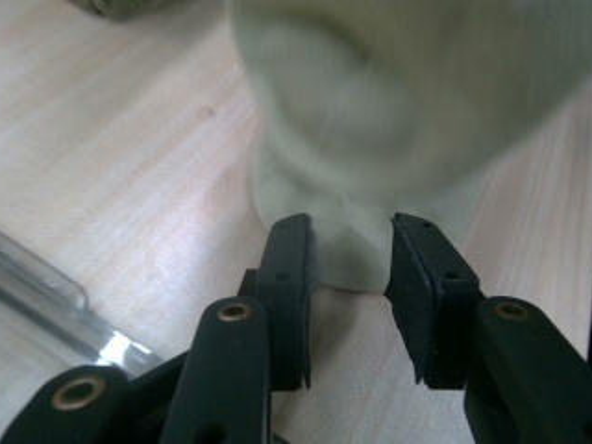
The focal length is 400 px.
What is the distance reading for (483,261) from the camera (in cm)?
13.5

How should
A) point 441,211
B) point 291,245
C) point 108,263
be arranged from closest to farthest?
1. point 291,245
2. point 108,263
3. point 441,211

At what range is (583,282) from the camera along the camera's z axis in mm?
142

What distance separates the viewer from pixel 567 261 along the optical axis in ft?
0.477

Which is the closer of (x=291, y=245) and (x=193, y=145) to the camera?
(x=291, y=245)

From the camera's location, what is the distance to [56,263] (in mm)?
105

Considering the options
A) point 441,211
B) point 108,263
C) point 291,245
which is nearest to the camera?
point 291,245

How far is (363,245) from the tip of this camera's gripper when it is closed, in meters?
0.009

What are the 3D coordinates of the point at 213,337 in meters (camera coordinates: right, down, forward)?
(-0.012, 0.018, 0.062)

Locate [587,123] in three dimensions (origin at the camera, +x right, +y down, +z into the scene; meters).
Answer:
(0.145, -0.049, 0.192)

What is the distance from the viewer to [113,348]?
9.7cm

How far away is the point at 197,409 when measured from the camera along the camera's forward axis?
1.94 inches

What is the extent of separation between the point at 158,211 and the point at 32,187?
0.110ft

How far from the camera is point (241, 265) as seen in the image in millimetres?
116

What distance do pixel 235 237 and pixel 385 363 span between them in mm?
56

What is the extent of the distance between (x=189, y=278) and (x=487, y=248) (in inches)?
4.00

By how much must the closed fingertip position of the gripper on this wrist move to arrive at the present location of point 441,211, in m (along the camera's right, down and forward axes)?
(0.034, -0.011, 0.018)

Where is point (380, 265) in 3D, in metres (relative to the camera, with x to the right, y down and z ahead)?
(0.022, 0.011, 0.104)

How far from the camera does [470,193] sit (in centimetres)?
14.8

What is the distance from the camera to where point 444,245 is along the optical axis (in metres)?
0.083

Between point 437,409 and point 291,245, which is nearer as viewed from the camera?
point 291,245

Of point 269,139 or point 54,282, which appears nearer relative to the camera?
point 54,282

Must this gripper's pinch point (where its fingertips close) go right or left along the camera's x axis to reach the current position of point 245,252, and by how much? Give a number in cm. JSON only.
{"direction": "left", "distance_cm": 2.9}

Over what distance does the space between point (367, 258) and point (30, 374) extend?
8.2 centimetres

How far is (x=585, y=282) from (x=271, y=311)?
0.133 metres

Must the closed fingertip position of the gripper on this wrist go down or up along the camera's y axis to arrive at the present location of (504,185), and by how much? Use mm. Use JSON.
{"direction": "up", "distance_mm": 22}
